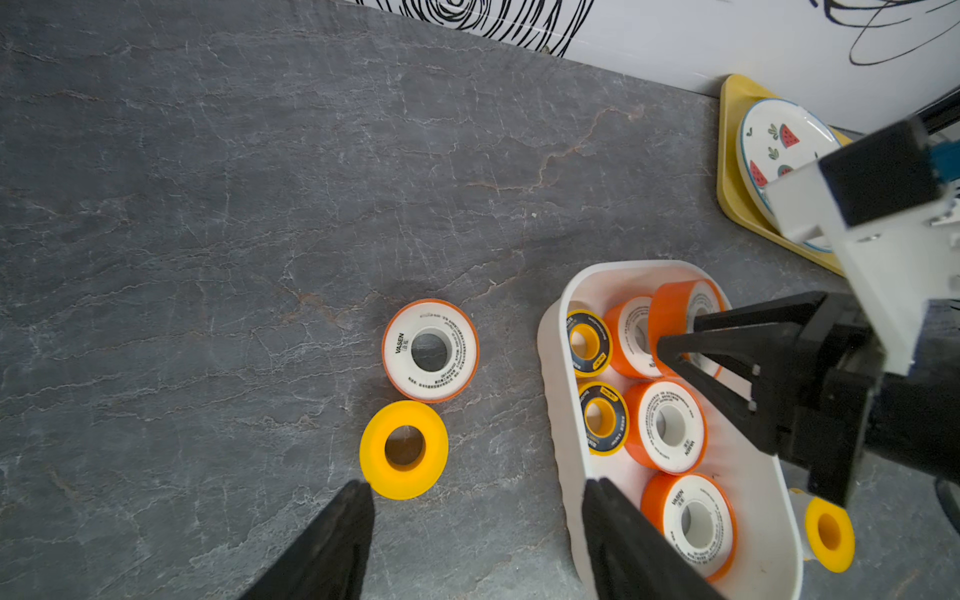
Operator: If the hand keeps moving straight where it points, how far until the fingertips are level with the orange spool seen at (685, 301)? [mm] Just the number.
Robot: 156
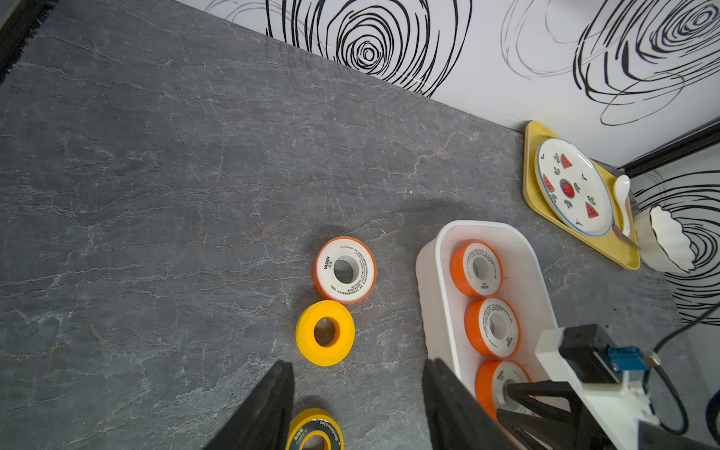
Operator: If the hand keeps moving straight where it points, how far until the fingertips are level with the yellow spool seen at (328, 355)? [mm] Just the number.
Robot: 105
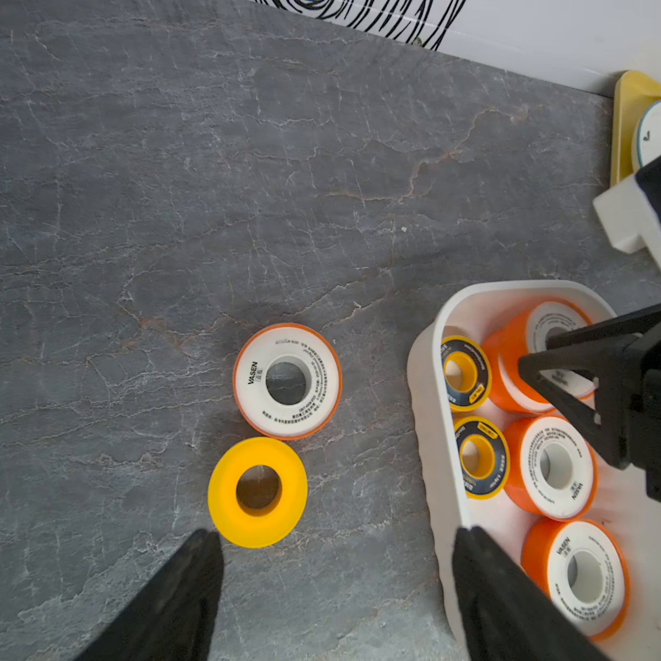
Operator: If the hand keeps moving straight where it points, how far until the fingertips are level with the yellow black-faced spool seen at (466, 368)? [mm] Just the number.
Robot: 183
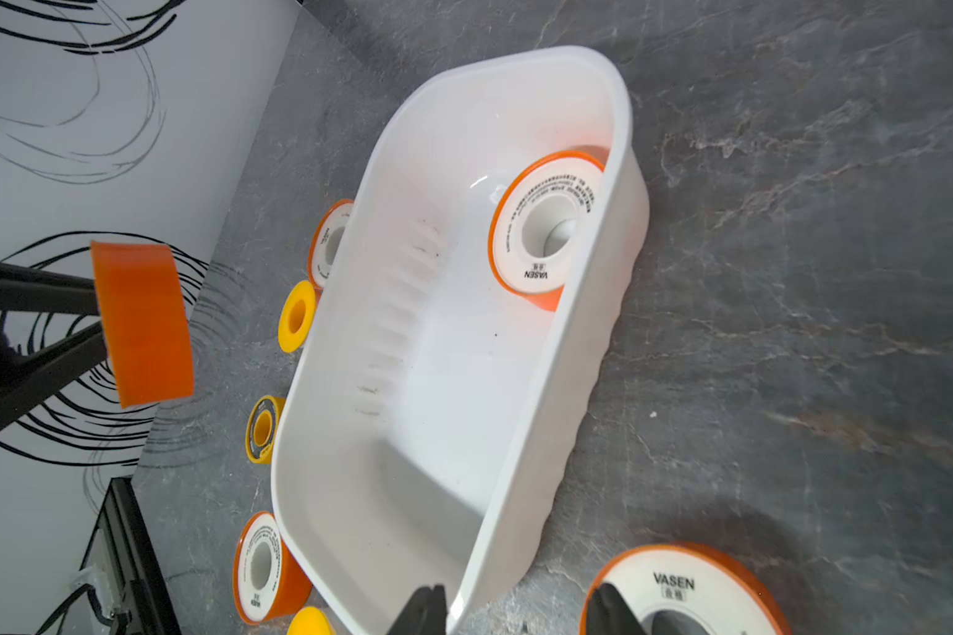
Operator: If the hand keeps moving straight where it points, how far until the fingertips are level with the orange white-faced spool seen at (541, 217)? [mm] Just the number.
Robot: 162
